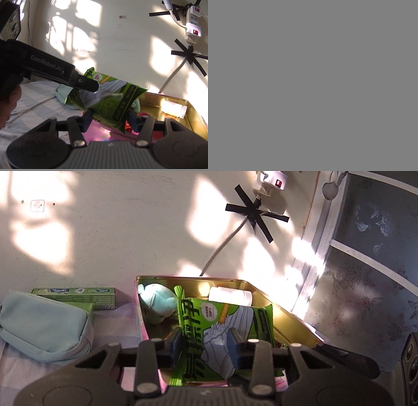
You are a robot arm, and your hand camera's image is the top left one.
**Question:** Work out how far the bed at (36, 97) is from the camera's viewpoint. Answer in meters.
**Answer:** 0.432 meters.

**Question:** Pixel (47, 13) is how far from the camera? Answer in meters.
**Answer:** 0.576 meters.

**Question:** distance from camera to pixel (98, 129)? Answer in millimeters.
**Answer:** 193 millimeters.

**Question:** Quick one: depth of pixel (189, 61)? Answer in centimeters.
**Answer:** 32.3 centimeters.

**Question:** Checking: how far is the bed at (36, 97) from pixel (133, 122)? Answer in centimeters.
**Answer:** 48.2 centimeters.

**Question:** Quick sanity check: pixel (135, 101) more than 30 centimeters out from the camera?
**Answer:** Yes.

